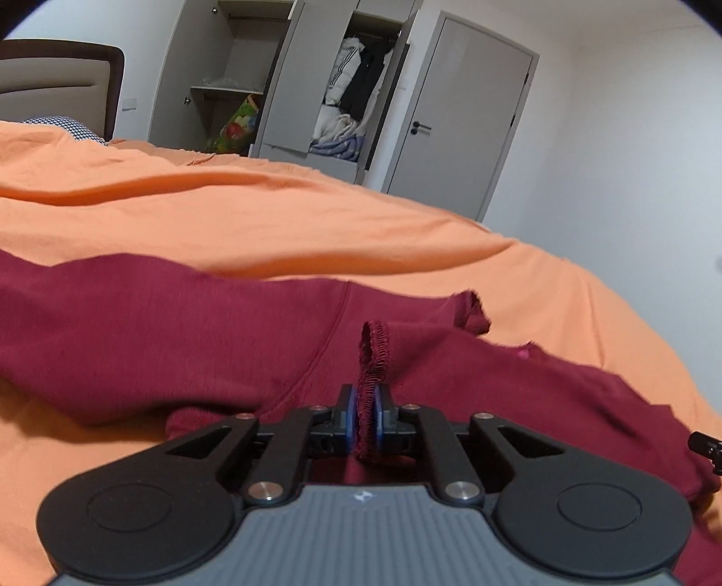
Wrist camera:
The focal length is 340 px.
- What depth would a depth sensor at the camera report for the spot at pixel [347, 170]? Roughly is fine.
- 2.6 m
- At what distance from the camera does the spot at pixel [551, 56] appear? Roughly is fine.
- 1.9 m
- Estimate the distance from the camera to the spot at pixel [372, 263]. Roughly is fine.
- 0.4 m
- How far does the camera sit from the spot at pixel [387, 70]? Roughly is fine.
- 2.2 m
